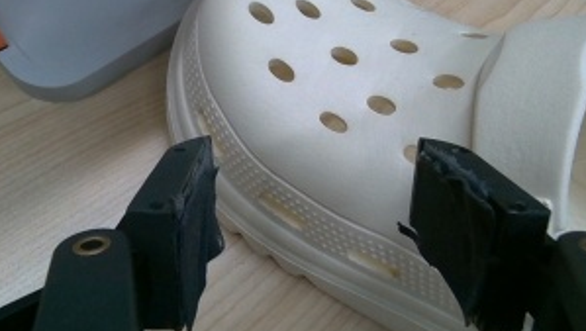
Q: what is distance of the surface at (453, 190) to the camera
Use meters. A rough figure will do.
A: The depth is 0.08 m.
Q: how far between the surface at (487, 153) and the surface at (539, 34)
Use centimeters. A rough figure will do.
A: Close to 4 cm.
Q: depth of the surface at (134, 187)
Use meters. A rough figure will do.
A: Close to 0.17 m.
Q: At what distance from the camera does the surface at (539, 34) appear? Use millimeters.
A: 124 mm from the camera.
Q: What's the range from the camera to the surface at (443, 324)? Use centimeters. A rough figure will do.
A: It's roughly 15 cm from the lens.
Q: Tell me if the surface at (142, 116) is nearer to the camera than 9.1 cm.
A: No
